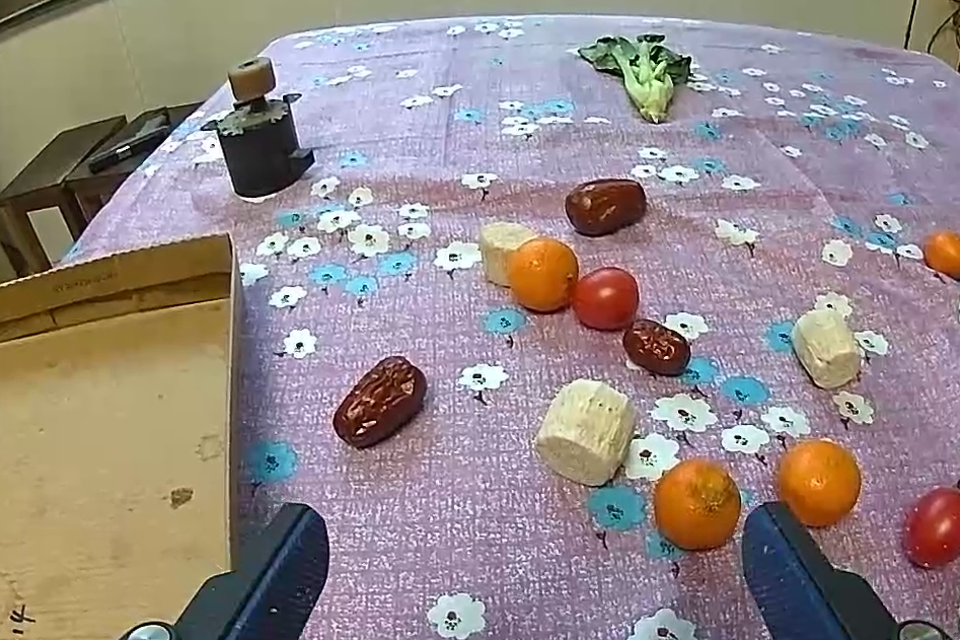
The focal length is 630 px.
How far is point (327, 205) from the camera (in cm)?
39.7
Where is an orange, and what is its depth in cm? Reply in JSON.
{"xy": [696, 494], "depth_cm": 20.8}
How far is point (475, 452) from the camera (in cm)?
25.5
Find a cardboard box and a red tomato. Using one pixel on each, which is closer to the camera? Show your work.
Cardboard box: at (55, 472), depth ~ 22.7 cm
Red tomato: at (606, 293), depth ~ 29.3 cm
Depths: 22.7 < 29.3
Closer: cardboard box
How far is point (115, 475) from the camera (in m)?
0.232
